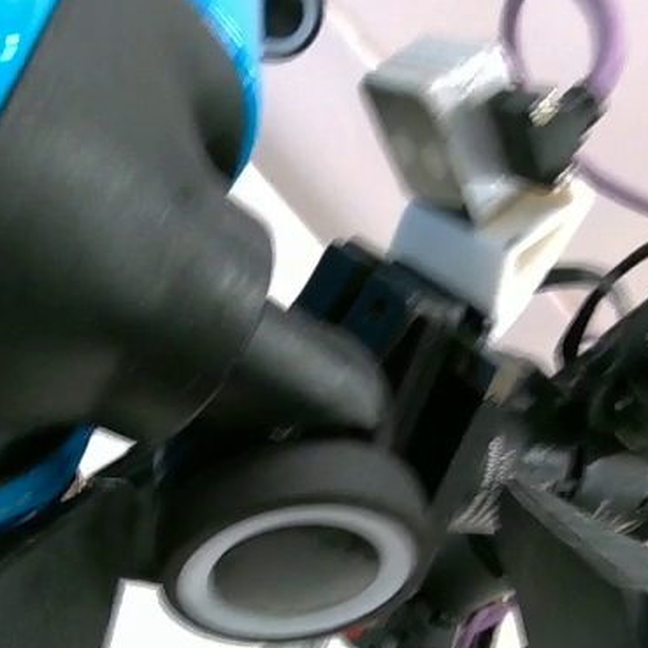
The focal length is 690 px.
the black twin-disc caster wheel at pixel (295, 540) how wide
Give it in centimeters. It measures about 5.4cm.
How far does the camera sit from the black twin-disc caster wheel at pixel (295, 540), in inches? 5.4in.
